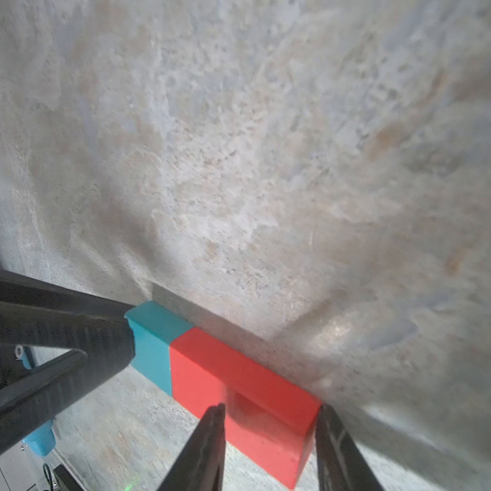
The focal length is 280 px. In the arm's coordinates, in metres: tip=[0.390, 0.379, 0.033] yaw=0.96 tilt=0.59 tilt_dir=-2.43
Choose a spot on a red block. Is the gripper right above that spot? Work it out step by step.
Red block: pixel (240, 369)
Spot straight below the gripper: (271, 414)
Gap right in the picture ~ -0.017 m
Gap up in the picture ~ 0.008 m
Picture right, in the arm's axes = (cos(yaw), sin(yaw)) = (cos(0.96), sin(0.96)) = (0.574, 0.819)
Picture up, in the arm's axes = (-sin(yaw), cos(yaw)) = (-0.819, 0.574)
Move = gap right * picture right + gap up * picture up = -0.017 * (0.574, 0.819) + 0.008 * (-0.819, 0.574) = (-0.016, -0.009) m
Goal = tip + move = (0.390, 0.379) + (-0.016, -0.009) = (0.374, 0.370) m
Distance to move = sqrt((-0.016)**2 + (-0.009)**2) = 0.018 m
Lined up (within 0.02 m)? 0.018 < 0.02, so yes
